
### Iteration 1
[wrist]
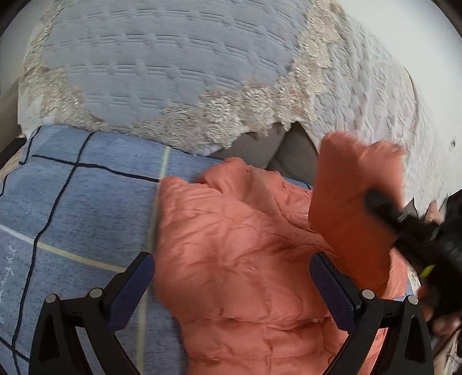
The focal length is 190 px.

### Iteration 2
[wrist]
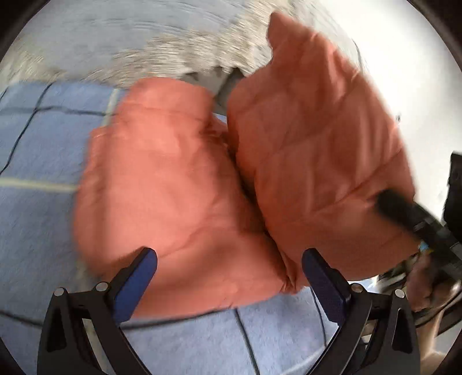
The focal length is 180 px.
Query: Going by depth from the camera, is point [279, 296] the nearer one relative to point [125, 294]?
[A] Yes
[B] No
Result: [B] No
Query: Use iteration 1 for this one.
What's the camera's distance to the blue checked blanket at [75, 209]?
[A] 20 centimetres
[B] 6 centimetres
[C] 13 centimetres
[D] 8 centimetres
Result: [A] 20 centimetres
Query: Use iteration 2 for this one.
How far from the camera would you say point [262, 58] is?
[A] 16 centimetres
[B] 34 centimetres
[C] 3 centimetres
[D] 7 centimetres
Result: [B] 34 centimetres
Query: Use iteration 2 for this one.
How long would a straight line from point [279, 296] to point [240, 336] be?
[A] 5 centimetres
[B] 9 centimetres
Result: [B] 9 centimetres
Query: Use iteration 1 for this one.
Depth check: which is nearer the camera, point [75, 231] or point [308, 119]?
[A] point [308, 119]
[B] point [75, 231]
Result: [B] point [75, 231]
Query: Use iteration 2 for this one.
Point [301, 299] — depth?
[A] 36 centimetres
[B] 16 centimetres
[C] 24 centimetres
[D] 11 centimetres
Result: [C] 24 centimetres
